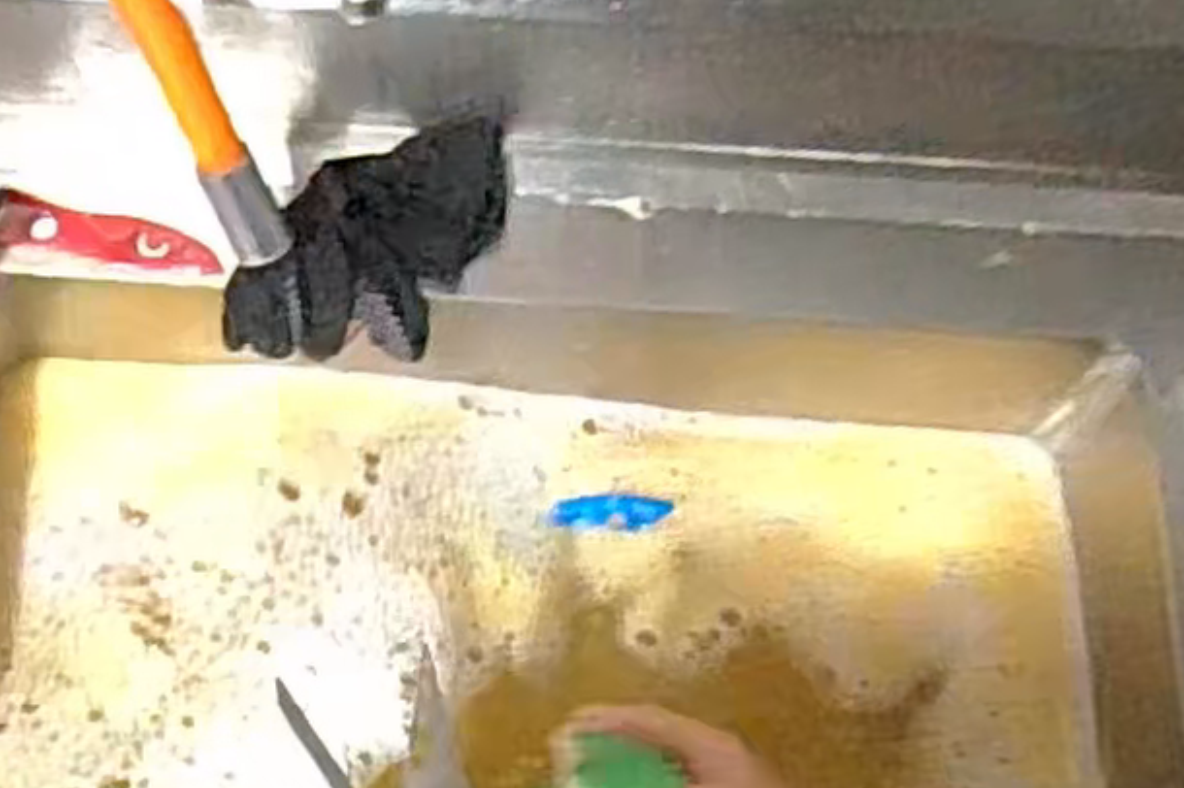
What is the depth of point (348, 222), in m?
0.58
